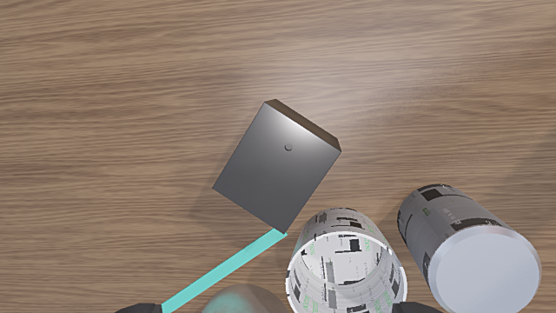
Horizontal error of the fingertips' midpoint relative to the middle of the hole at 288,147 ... 3cm
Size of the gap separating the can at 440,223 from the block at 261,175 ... 9cm
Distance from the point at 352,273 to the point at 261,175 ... 16cm
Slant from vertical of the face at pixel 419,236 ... 0 degrees
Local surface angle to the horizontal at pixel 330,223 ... 85 degrees
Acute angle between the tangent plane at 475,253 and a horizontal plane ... 0 degrees
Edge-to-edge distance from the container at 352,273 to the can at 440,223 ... 1cm
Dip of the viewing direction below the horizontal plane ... 77 degrees
